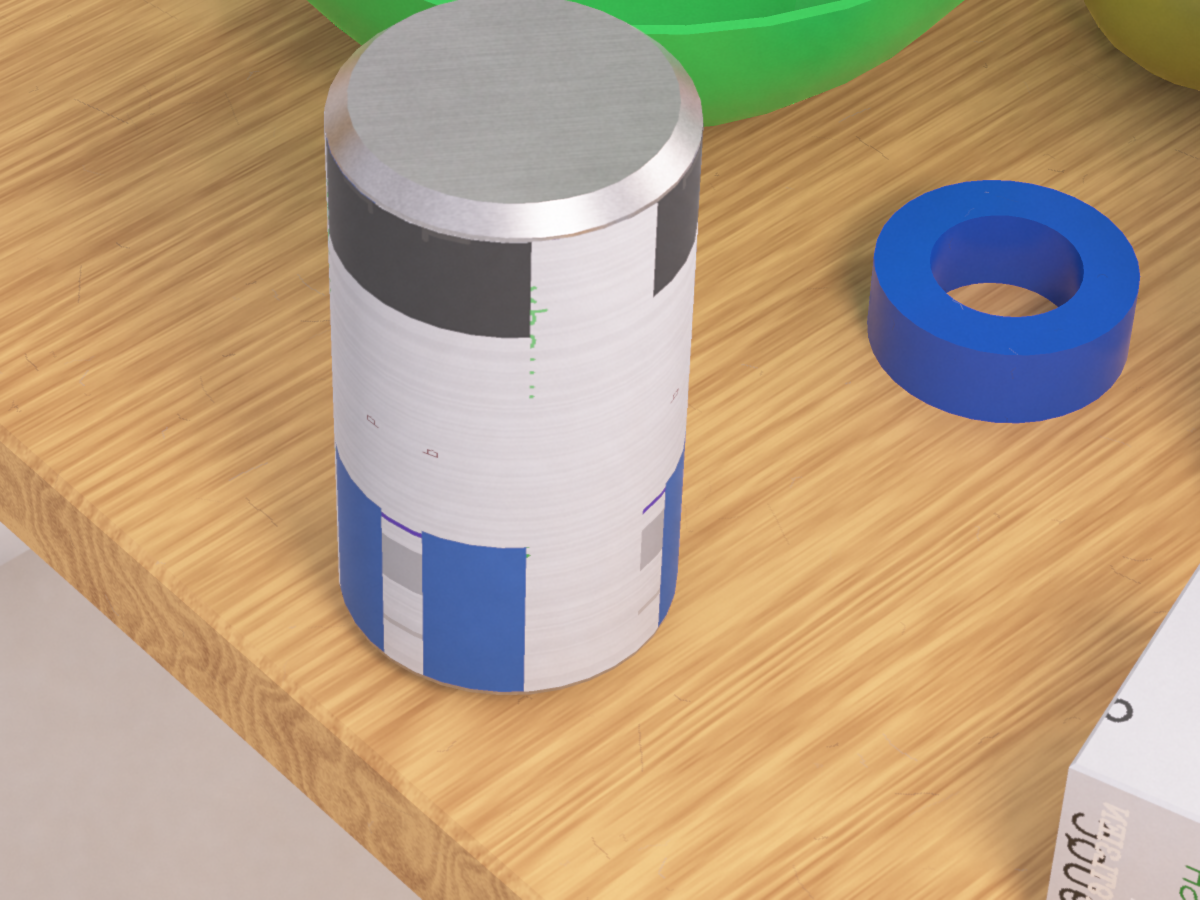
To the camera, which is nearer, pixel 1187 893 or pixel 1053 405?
pixel 1187 893

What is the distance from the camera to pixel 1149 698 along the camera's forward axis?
2.152 ft

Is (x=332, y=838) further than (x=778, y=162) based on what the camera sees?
Yes

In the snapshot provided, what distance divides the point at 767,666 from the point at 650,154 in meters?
0.12

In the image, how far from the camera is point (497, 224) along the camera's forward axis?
0.63 m

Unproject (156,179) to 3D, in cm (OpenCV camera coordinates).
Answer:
(-9.7, -5.9, 82.3)

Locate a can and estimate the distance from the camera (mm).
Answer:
[511,338], 647 mm

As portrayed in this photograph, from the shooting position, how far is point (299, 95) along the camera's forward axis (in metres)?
0.84

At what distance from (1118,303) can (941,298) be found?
3.6 centimetres

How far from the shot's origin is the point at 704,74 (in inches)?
30.42

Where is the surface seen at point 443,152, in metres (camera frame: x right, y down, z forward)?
(-0.027, -0.051, 0.641)

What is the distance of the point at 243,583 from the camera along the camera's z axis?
0.73m

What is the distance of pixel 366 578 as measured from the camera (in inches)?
27.85

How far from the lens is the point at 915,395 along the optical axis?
2.553 ft

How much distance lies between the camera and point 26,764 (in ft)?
6.05

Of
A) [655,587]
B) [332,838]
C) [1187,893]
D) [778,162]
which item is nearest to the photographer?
[1187,893]

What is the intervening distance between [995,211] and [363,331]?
0.18 m

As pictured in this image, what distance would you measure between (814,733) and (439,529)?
0.278 ft
